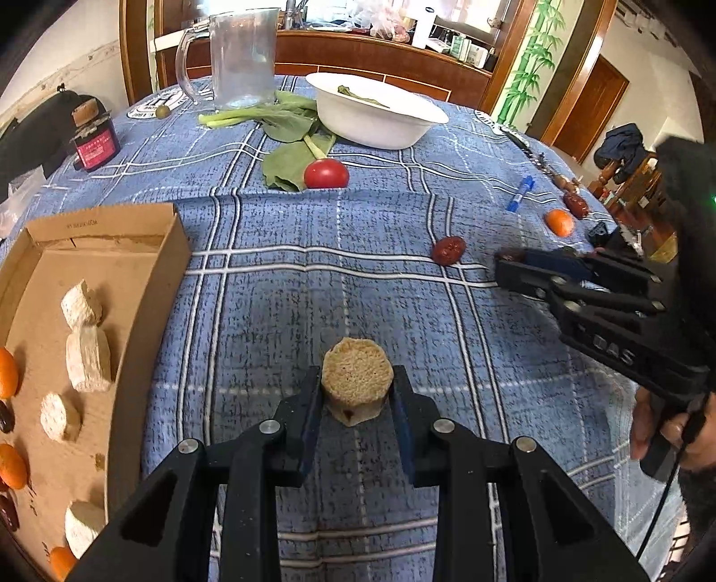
Prompt: Farther one, the spot at pixel column 225, row 285 or the spot at pixel column 577, row 238?
Response: the spot at pixel column 577, row 238

Prompt: Report the depth value at the spot at pixel column 457, row 395.
Response: 0.136 meters

Prompt: Compute the depth of the spot at pixel column 364, row 408 in camera coordinates.
Response: 0.101 meters

